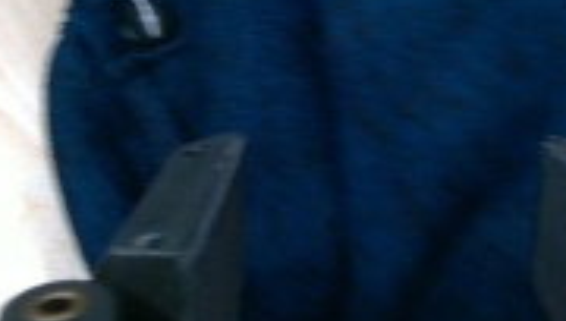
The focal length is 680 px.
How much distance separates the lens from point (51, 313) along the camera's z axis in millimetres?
68

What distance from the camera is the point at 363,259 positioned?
0.11m

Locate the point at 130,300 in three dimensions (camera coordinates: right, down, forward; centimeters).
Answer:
(-1.5, 1.4, 7.1)

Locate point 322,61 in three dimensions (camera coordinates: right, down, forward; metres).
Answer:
(0.009, -0.021, 0.143)

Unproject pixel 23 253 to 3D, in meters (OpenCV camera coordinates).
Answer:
(-0.063, 0.023, 0.171)

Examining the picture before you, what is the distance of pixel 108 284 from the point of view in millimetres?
71

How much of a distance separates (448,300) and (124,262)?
61 millimetres

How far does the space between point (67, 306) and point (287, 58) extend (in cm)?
8.1

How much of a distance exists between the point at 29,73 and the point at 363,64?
10.9cm

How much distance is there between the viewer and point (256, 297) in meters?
0.11

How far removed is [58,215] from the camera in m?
0.18

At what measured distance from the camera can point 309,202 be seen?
114 millimetres

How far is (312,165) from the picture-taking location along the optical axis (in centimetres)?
12.0

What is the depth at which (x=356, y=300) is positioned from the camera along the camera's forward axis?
0.11 meters

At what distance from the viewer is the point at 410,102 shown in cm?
13.5
